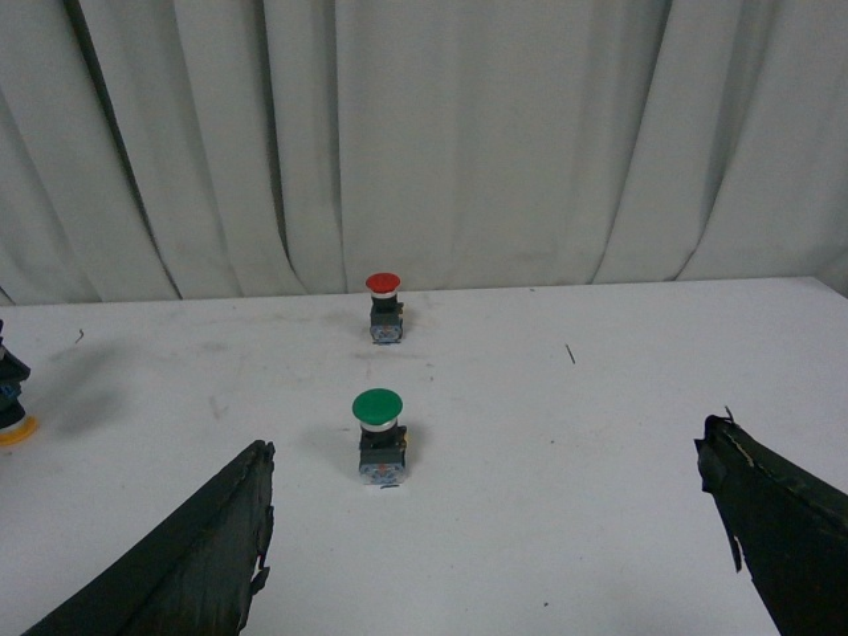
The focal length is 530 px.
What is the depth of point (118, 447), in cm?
47.9
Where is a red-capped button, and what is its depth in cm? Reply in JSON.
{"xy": [380, 284], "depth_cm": 57.8}
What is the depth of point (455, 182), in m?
0.616
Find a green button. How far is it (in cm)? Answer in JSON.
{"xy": [378, 407], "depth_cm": 39.4}
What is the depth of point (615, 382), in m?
0.540
